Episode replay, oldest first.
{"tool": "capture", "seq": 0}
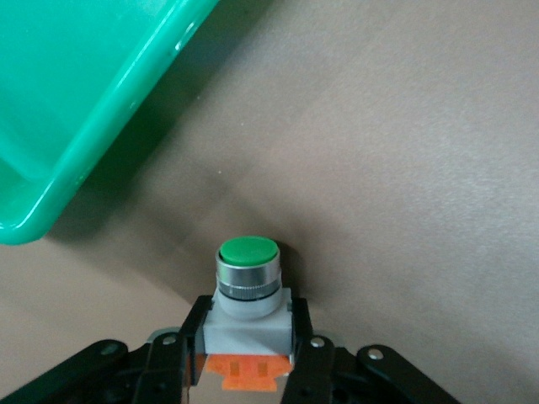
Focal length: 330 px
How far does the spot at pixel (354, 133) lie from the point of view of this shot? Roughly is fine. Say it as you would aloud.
thirteen centimetres
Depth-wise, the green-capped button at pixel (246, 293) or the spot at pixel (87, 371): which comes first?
the spot at pixel (87, 371)
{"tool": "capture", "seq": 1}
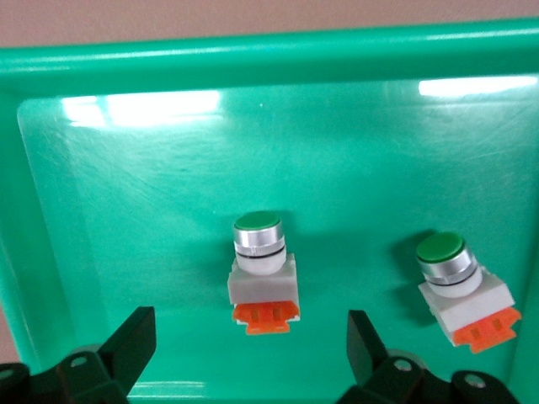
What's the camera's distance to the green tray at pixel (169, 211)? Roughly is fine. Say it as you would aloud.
nineteen centimetres
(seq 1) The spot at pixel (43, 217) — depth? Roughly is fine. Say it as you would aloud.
twenty centimetres
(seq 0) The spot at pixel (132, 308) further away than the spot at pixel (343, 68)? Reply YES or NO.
YES
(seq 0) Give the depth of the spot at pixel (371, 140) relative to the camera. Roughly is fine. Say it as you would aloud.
thirteen centimetres
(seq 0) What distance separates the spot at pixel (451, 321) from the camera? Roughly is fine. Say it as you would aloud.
fifteen centimetres
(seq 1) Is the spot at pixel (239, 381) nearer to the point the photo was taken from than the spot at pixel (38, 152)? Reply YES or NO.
NO
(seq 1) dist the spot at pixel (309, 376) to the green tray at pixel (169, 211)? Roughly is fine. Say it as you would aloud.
fifteen centimetres
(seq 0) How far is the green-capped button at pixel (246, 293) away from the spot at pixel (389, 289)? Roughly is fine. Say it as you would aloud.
seven centimetres
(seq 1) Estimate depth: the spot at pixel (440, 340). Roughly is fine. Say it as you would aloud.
twenty-two centimetres
